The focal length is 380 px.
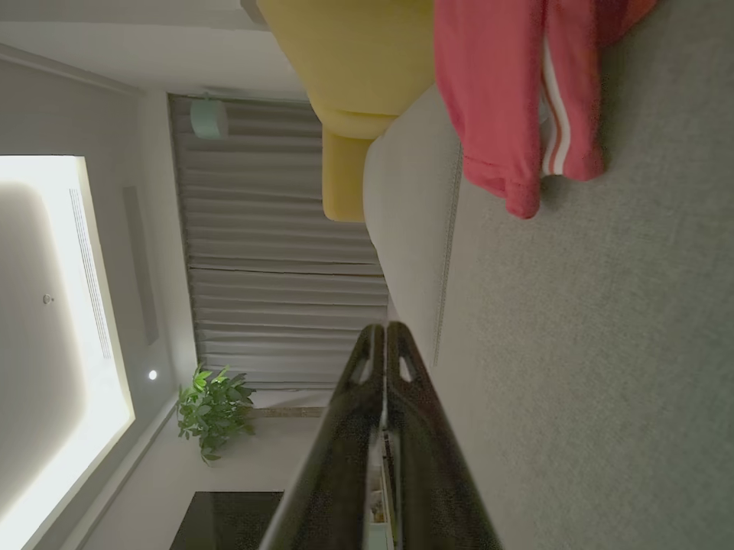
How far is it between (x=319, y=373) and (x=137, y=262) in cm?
210.2

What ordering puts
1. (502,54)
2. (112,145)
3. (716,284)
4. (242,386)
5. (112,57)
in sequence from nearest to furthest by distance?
(716,284)
(502,54)
(112,57)
(112,145)
(242,386)

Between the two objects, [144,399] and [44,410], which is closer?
[44,410]

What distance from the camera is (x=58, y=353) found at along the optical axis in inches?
100.98

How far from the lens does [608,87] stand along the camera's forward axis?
0.160 m

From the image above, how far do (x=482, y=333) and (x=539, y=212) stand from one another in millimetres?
105

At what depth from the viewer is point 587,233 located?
0.168 metres

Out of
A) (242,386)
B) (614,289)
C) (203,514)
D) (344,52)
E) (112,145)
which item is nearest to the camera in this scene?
(614,289)

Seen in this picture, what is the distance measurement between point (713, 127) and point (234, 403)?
12.731ft

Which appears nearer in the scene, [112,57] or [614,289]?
[614,289]

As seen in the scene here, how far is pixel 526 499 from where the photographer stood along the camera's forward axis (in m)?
0.202

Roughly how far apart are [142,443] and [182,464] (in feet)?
1.628

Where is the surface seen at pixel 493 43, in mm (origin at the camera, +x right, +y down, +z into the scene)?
(63, -114, 191)

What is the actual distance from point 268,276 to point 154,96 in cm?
181.7

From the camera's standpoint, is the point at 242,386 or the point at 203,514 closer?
the point at 203,514

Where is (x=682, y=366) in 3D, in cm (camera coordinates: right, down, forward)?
(10.6, 3.0, 11.8)

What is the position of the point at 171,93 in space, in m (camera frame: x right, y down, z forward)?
(-1.666, -1.549, 3.385)

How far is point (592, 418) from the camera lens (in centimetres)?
15.7

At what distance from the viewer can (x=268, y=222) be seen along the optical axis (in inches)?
148.11

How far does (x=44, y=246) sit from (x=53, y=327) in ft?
1.771

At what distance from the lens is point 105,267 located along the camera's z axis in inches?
118.98

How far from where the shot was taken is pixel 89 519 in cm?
248.2

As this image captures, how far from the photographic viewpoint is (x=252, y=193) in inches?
145.13
